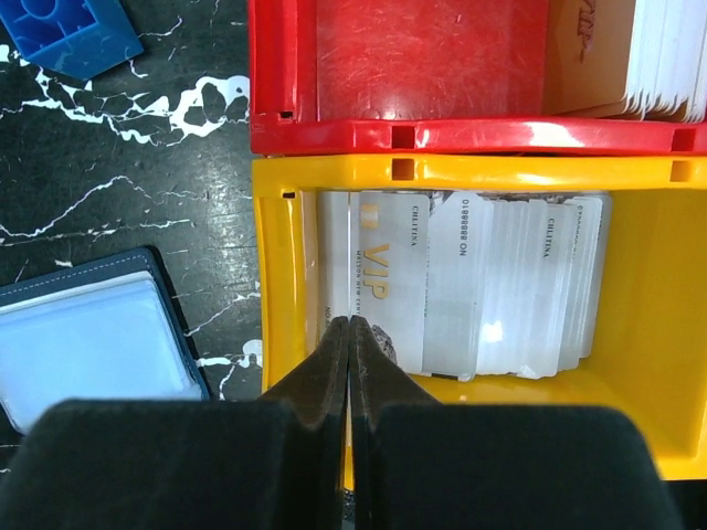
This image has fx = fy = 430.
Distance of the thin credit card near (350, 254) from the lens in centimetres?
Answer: 20.3cm
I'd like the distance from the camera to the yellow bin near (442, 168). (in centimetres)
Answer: 13.3cm
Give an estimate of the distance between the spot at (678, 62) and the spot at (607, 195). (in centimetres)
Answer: 6.4cm
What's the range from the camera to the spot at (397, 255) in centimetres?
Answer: 19.8cm
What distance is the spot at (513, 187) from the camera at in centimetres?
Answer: 13.5cm
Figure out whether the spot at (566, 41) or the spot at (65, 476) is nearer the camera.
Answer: The spot at (65, 476)
